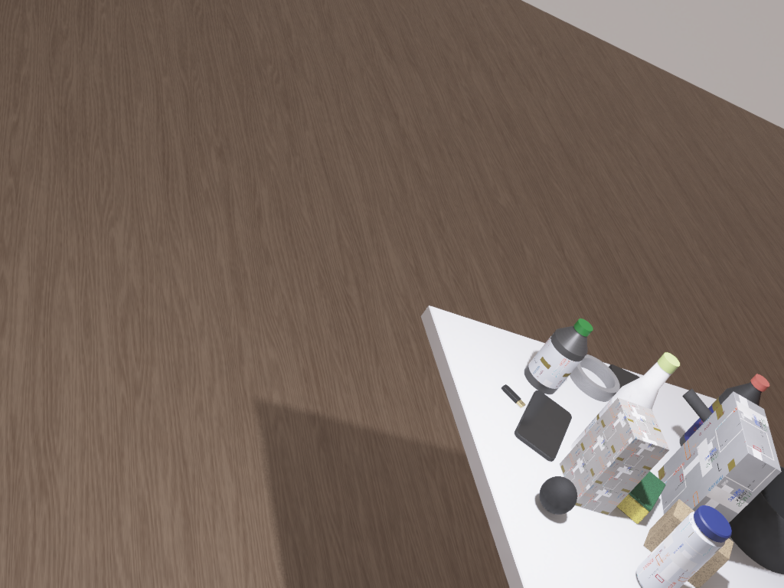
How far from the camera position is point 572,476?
185.9cm

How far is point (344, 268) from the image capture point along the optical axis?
11.043 ft

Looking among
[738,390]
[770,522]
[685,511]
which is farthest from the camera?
[738,390]

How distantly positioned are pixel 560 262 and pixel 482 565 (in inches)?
66.10

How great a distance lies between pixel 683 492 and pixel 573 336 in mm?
309

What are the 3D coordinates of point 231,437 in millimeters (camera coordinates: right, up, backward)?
(-348, -312, -2580)

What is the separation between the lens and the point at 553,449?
1.906 metres

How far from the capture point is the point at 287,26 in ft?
14.679

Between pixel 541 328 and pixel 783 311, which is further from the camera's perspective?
pixel 783 311

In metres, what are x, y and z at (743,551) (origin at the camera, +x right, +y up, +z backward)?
(0.590, -0.432, -1.993)

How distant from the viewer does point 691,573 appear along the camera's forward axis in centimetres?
172.9

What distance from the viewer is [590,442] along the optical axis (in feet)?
6.055

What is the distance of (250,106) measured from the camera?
381.9 cm

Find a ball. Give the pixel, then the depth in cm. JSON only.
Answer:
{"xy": [558, 494], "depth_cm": 175.1}

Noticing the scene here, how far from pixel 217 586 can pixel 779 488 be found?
1.047 m

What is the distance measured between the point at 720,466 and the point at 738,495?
2.02 inches

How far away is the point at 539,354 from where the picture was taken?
6.671ft

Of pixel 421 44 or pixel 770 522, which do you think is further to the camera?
pixel 421 44
